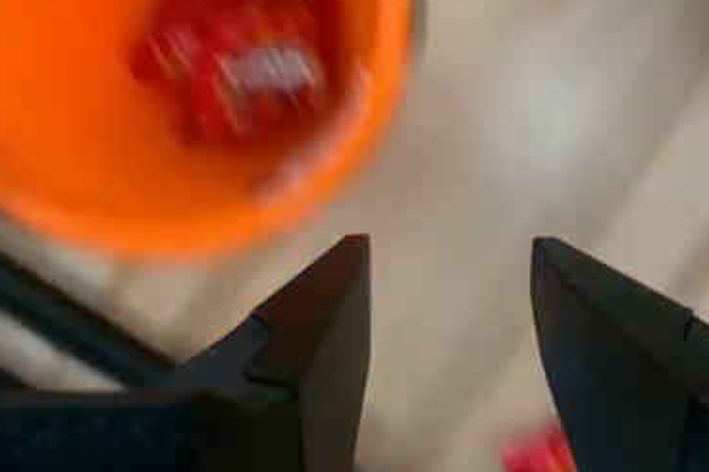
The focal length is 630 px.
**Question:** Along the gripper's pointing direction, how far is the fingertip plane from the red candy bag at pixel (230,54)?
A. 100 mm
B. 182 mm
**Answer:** B

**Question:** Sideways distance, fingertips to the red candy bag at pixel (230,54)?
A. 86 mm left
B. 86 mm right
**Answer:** A

